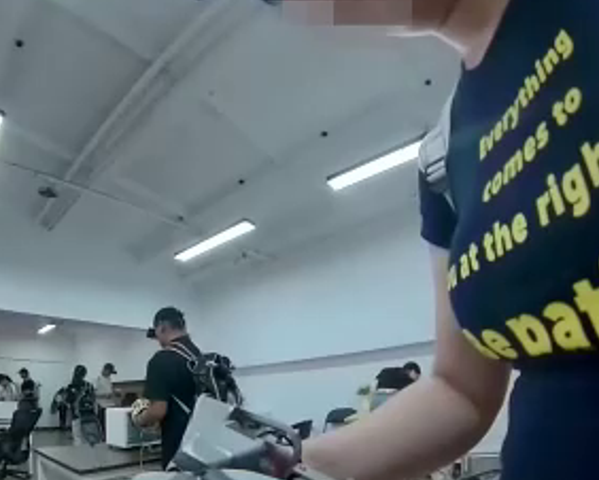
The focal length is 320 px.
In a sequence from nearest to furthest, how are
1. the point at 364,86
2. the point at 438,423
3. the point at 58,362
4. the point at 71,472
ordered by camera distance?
the point at 438,423 < the point at 71,472 < the point at 364,86 < the point at 58,362

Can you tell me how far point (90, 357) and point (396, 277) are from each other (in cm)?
454.8

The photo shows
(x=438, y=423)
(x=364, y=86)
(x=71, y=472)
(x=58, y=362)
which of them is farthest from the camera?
(x=58, y=362)

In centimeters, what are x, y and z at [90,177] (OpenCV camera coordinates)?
(-215.5, -77.5, 297.1)

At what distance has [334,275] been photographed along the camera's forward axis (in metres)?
4.378

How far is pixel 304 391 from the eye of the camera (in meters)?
3.994

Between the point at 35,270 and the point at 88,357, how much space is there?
1.686 m

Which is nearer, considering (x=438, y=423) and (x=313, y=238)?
(x=438, y=423)

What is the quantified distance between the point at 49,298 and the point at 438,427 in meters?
4.441

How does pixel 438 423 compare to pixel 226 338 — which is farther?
pixel 226 338

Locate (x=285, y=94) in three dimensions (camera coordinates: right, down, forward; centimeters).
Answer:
(-7.8, -129.2, 287.7)

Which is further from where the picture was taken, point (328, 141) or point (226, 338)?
point (226, 338)

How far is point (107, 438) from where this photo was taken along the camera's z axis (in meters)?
1.598

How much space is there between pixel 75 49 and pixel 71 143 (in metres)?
1.022

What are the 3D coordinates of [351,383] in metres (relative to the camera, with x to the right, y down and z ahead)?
(0.717, 1.738, 3.822)

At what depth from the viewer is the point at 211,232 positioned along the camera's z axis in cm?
435.5

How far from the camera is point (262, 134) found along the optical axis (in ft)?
10.543

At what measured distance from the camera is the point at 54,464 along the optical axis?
3.627 ft

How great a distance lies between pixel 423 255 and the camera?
13.063 feet

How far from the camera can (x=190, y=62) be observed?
2378mm

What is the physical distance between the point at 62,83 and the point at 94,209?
185.9cm

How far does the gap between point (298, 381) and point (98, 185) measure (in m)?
3.553

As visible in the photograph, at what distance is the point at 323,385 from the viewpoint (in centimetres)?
394.1
